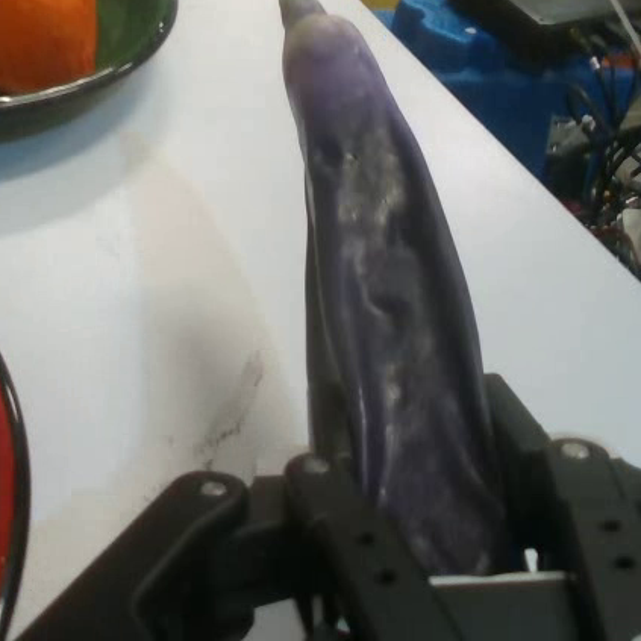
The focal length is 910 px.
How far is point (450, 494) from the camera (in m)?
0.156
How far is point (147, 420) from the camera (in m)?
0.275
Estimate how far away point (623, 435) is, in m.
0.306
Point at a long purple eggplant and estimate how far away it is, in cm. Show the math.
Position in the image: (397, 402)
Edges: (306, 292), (460, 268)
Apparent size = sqrt((460 - 306)**2 + (292 - 268)**2) = 156 px
Actual size ~ 3.0 cm
Depth = focal length * actual size / apparent size = 910 * 3.0 / 156 = 17.5 cm
